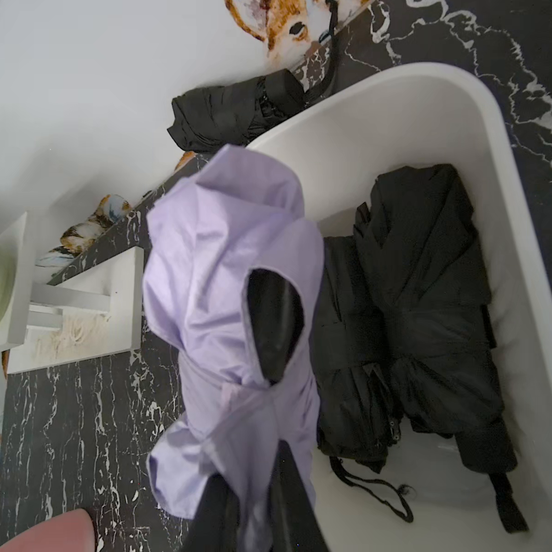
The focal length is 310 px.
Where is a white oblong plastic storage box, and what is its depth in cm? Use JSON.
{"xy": [421, 116], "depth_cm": 17.4}
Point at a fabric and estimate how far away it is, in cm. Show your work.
Pixel: (228, 225)
Edges: (227, 483), (236, 148)
Apparent span = √((236 - 227)² + (483 - 148)²) = 335 px
True span ≈ 8.4 cm
Distance = focal length · true span / apparent span = 310 · 8.4 / 335 = 7.8 cm
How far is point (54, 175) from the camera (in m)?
0.489
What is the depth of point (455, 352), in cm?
18.7
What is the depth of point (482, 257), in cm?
18.6
